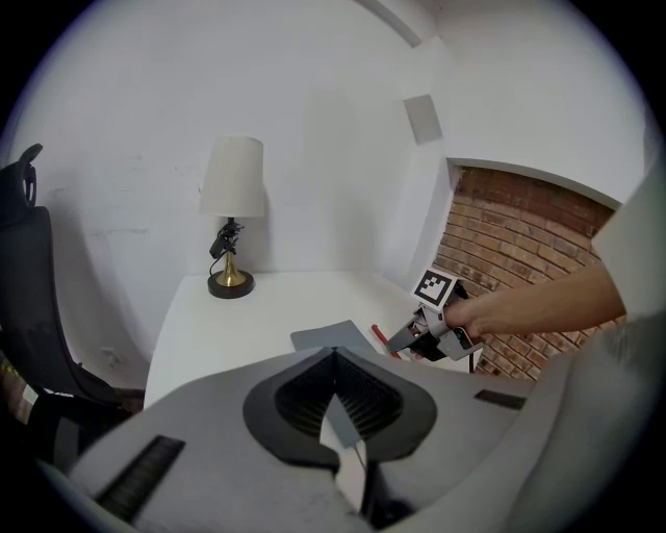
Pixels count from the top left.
I'm trying to tell which is farther from the camera, point (210, 141) or point (408, 162).
Answer: point (408, 162)
Which one is closer to the lens, point (254, 193) or the white shade at (231, 177), in this image?
Answer: white shade at (231, 177)
Between point (246, 301) and point (312, 281), which is nearer the lens?
Answer: point (246, 301)
